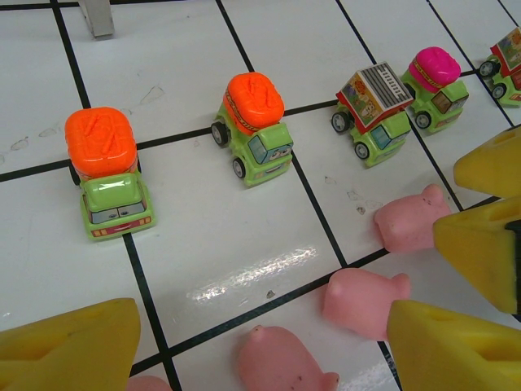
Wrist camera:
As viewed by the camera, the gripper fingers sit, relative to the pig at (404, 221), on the left.
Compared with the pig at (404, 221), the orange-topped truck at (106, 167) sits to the left in the photo.
